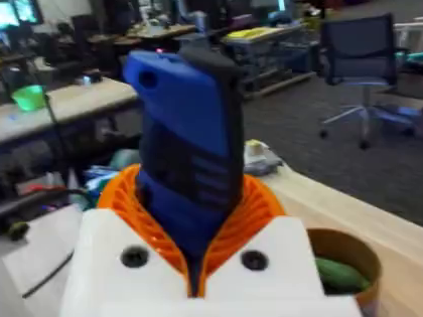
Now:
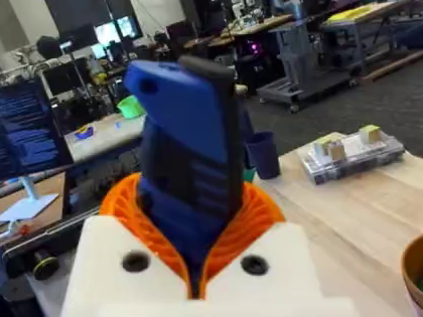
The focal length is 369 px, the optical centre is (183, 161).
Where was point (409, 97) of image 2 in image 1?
[290, 114]
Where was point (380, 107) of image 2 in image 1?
[267, 121]
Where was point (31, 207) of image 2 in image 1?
out of view
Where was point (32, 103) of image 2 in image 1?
out of view
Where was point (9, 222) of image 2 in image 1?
out of view
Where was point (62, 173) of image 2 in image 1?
out of view
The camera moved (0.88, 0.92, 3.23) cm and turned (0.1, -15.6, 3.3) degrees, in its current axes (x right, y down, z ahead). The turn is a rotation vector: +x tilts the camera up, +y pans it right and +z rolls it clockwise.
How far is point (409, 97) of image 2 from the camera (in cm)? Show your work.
Match in image 1: (290, 114)
Lens distortion: small
Corrected for the turn = (290, 114) rotated by (-0.1, 15.6, -3.3) degrees = (408, 99)
Disparity in y = 99 − 97 = 2 px, too small to triangulate
Depth ≈ 294.0 cm
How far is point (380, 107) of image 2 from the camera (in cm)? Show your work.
Match in image 1: (267, 121)
Lens distortion: small
Corrected for the turn = (267, 121) rotated by (-0.1, 15.6, -3.3) degrees = (380, 109)
Disparity in y = 109 − 107 = 2 px, too small to triangulate
Depth ≈ 296.1 cm
